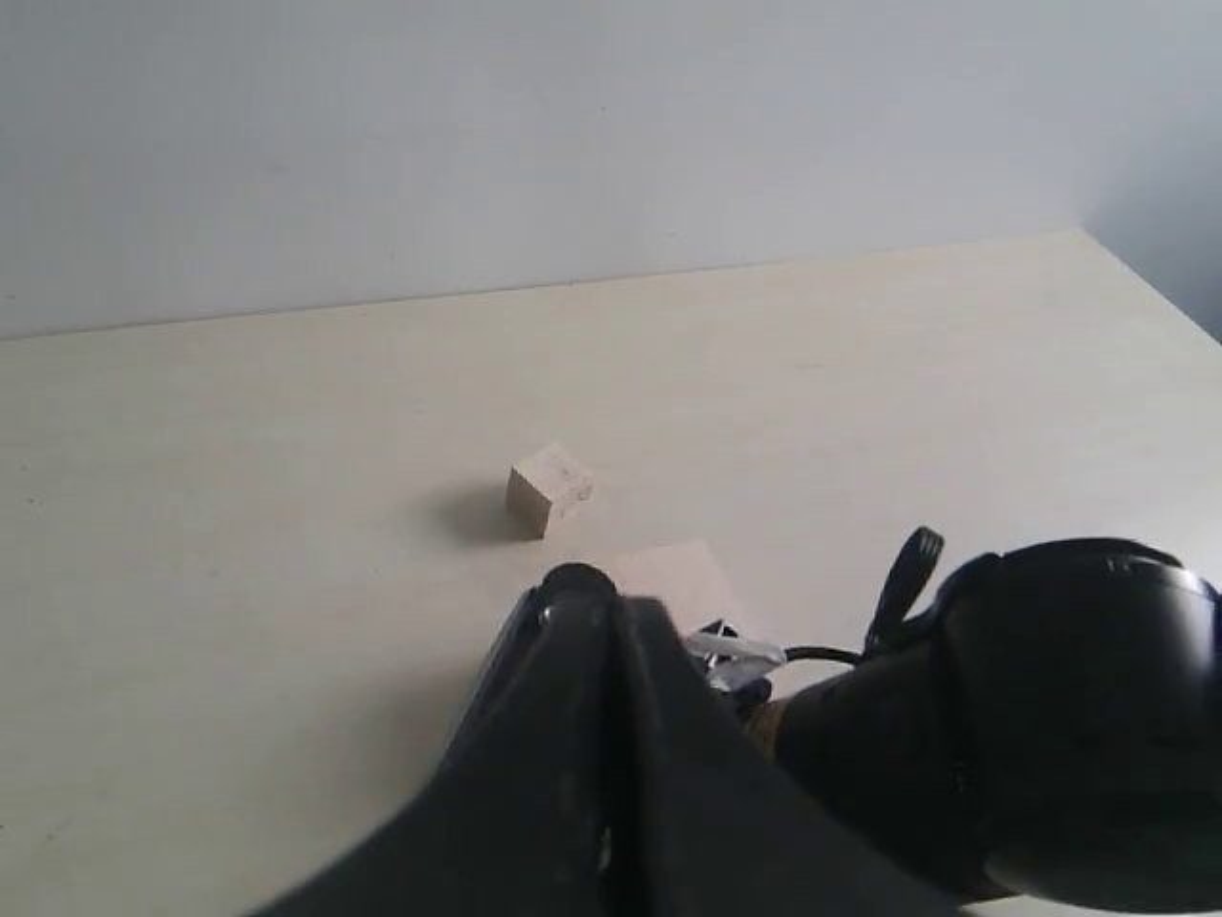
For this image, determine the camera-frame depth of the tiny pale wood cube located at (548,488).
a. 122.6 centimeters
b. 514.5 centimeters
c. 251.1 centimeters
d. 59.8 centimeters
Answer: d
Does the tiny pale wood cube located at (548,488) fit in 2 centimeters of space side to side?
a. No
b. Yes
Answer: a
